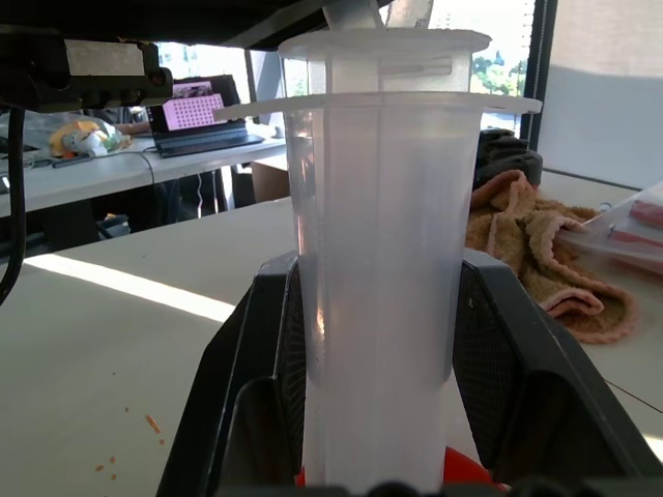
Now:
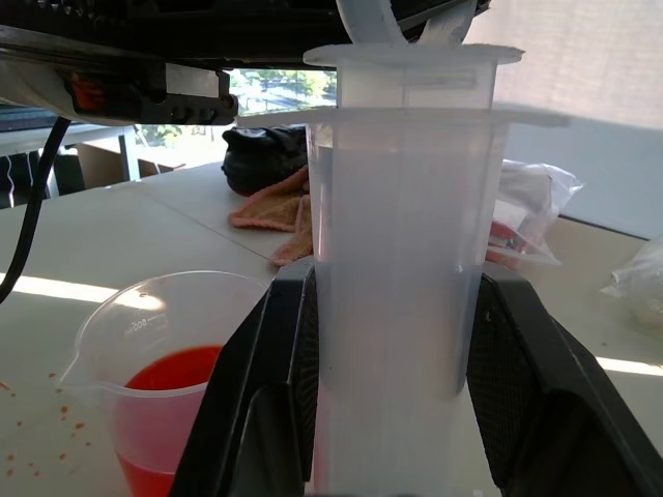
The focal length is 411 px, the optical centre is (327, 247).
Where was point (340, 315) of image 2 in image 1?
moved
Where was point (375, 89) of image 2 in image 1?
moved
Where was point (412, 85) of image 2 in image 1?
moved
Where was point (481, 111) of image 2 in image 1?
moved
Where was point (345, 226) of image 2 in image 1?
moved
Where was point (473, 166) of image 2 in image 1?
moved
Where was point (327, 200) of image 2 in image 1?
moved
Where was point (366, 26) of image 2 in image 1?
moved
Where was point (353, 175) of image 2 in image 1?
moved
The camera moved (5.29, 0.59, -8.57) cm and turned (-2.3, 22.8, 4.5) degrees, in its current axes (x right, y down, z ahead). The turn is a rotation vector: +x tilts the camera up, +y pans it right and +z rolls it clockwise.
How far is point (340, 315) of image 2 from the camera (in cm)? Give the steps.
Match in image 1: it moved, so can't triangulate
Estimated depth ≈ 8.3 cm
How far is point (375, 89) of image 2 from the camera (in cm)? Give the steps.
Match in image 1: it moved, so can't triangulate
Estimated depth ≈ 7.2 cm
